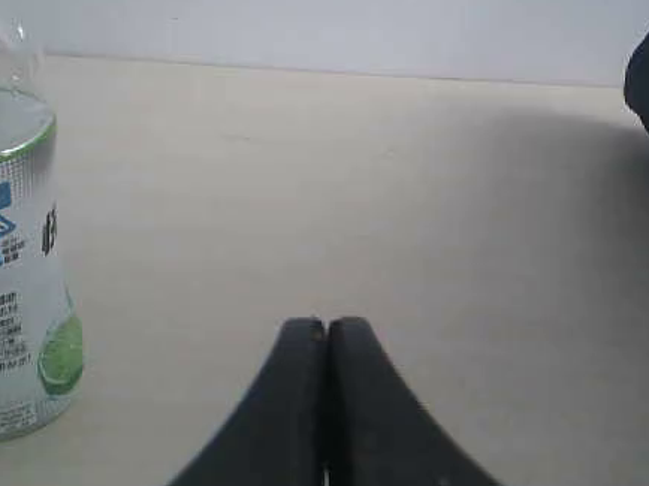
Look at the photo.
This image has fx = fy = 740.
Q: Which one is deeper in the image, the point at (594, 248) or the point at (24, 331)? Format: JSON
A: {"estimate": "point at (594, 248)"}
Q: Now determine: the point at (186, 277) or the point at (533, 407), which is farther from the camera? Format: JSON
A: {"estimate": "point at (186, 277)"}
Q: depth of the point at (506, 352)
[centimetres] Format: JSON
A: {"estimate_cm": 41.3}
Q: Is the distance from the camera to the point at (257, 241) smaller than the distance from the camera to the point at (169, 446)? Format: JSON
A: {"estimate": false}
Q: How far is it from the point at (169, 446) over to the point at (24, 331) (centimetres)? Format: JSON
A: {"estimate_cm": 8.4}
